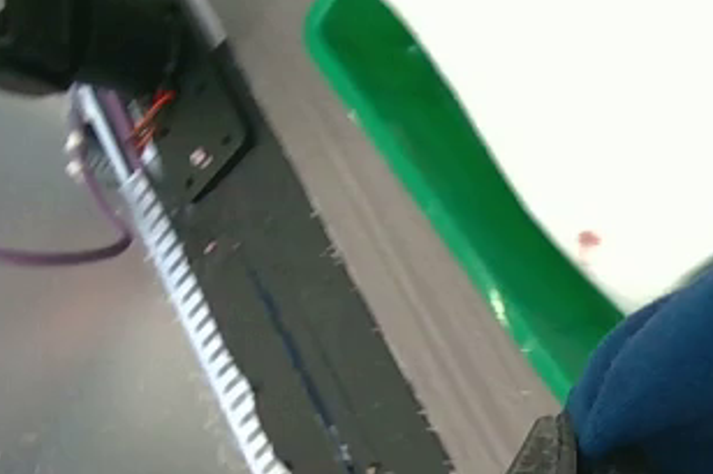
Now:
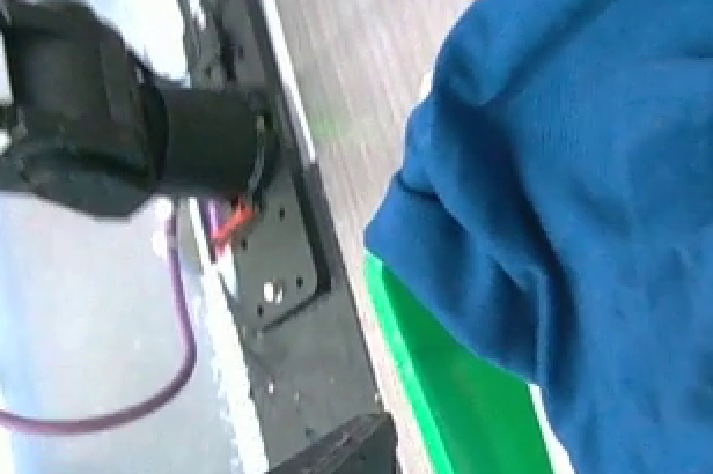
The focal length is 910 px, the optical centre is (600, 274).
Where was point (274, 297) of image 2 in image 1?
[202, 162]
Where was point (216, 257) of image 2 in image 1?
[134, 164]
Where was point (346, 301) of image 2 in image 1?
[272, 150]
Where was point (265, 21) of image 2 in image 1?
out of view
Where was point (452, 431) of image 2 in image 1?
[398, 138]
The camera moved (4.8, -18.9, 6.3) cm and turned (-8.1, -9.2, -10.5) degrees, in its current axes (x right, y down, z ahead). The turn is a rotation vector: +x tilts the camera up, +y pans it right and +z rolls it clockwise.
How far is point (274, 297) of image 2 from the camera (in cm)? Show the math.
Match in image 1: (202, 162)
Lens distortion: small
Without the rotation = (202, 162) rotated by (8.1, 9.2, 10.5) degrees = (393, -19)
Parallax in y = -19 − 297 = -316 px
Pixels from centre = -19 − 274 = -293 px
Depth = (focal length × move down − pixels from centre × move ahead) / parallax = (910 × (-18.9) − (-293) × 6.3) / (-316) = (-17199 − (-1845.9)) / (-316) = -15353.1 / (-316) = 48.6 cm
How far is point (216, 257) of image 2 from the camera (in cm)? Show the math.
Match in image 1: (134, 164)
Lens distortion: small
Without the rotation = (134, 164) rotated by (8.1, 9.2, 10.5) degrees = (331, -26)
Parallax in y = -26 − 257 = -283 px
Pixels from centre = -26 − 274 = -300 px
Depth = (focal length × move down − pixels from centre × move ahead) / parallax = (910 × (-18.9) − (-300) × 6.3) / (-283) = (-17199 − (-1890)) / (-283) = -15309 / (-283) = 54.1 cm
